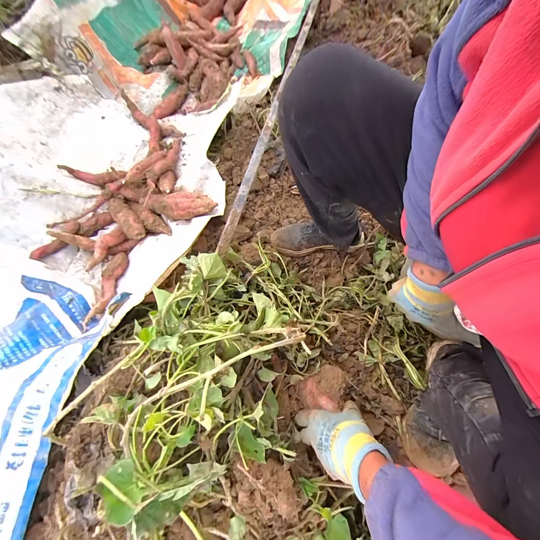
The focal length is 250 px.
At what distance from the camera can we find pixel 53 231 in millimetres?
743

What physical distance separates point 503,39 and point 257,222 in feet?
2.031

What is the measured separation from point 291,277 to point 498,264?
46.4 cm

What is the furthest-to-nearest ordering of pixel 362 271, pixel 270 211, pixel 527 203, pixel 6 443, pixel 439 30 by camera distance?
pixel 439 30
pixel 270 211
pixel 362 271
pixel 6 443
pixel 527 203

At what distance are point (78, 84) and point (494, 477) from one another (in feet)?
4.902

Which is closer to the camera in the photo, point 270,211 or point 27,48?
point 270,211

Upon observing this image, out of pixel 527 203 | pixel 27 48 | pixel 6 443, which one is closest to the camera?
pixel 527 203

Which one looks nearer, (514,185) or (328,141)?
(514,185)

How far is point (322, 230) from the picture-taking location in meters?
0.585

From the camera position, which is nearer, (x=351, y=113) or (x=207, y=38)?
(x=351, y=113)

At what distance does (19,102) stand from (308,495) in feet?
4.280

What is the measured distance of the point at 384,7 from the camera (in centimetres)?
105.4

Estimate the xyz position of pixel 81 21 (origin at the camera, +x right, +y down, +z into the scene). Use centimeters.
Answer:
(-78.3, -103.1, 101.8)

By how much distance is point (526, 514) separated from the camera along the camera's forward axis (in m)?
0.207

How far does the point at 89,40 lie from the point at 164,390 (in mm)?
1434

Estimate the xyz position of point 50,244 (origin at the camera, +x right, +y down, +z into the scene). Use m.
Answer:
(-0.677, -0.078, 0.754)

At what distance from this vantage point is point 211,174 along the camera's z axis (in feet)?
2.402

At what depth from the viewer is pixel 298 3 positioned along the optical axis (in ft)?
3.507

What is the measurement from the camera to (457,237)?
207 mm

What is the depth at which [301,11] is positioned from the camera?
1.040 metres

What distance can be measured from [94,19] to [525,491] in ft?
5.953

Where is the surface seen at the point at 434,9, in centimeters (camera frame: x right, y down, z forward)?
(71.3, -112.8, 106.2)

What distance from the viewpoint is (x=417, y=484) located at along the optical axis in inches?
8.99
